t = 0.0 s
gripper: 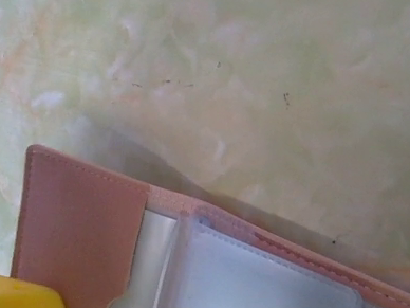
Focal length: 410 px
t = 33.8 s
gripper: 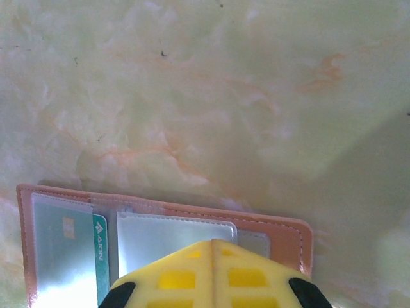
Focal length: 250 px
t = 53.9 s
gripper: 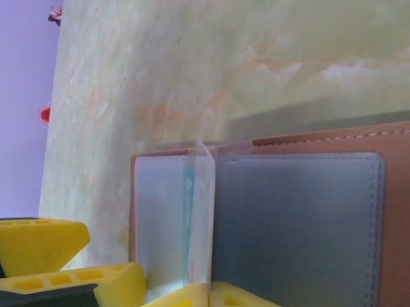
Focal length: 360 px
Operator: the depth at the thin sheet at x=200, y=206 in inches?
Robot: 5.1 inches from the camera.
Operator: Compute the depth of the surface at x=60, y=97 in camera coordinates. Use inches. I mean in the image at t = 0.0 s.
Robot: 7.9 inches.
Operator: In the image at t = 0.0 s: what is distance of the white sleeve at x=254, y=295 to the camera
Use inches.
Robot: I'd estimate 4.5 inches.
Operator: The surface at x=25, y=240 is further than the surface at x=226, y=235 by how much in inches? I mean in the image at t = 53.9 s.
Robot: The surface at x=25, y=240 sits 4.2 inches further back.
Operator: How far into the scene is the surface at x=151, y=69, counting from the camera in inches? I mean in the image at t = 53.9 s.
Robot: The camera is 8.5 inches from the surface at x=151, y=69.
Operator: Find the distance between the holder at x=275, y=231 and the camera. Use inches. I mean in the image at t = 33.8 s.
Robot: Somewhere near 3.6 inches.
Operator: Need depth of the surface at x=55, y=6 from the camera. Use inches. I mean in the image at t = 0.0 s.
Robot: About 8.2 inches from the camera.
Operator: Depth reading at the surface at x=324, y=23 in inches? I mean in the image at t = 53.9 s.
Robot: It's roughly 4.1 inches from the lens.
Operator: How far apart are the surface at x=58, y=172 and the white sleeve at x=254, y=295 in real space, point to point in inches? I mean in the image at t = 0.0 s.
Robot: 3.7 inches or so.
